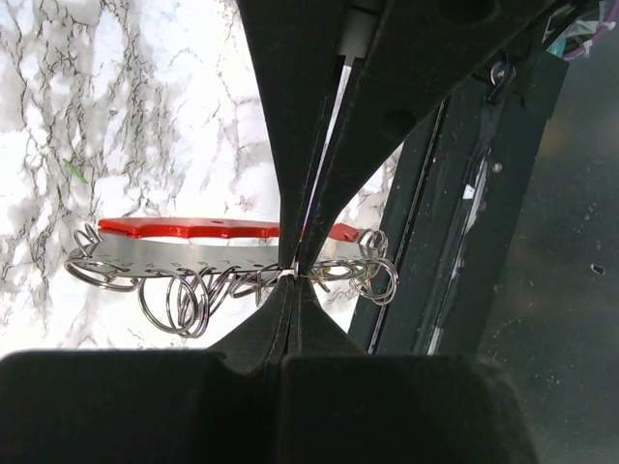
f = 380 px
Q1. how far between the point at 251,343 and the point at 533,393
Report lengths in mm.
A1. around 518 mm

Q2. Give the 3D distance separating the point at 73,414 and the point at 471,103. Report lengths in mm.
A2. around 451 mm

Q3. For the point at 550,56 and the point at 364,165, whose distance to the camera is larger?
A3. the point at 550,56

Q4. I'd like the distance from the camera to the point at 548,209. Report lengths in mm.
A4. around 442 mm

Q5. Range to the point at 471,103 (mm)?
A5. around 407 mm

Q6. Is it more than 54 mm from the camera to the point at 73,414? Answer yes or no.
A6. no

